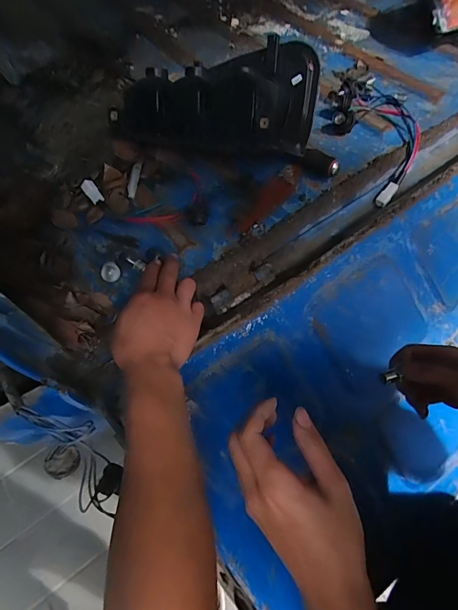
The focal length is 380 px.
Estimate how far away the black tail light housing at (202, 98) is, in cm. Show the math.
Opposite edges: (110, 110), (315, 109)
Real size ≈ 32.5 cm
Apparent size = √((315 − 110)² + (110 − 109)²) = 205 px
Depth = focal length × real size / apparent size = 380 × 32.5 / 205 = 60.2 cm
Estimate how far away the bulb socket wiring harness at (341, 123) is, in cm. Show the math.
Opposite edges: (340, 79), (407, 173)
Real size ≈ 19.3 cm
Apparent size = √((407 − 340)² + (173 − 79)²) = 115 px
Depth = focal length × real size / apparent size = 380 × 19.3 / 115 = 63.8 cm
